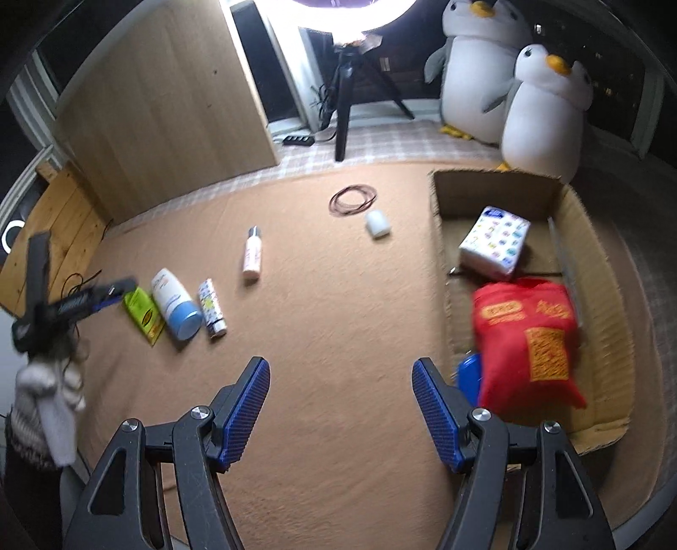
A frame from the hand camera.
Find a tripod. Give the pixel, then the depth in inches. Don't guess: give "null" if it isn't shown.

x=345, y=97, 12.2 in

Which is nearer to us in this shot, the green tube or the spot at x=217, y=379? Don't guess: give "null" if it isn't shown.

The spot at x=217, y=379.

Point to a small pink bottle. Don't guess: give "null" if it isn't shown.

x=253, y=254

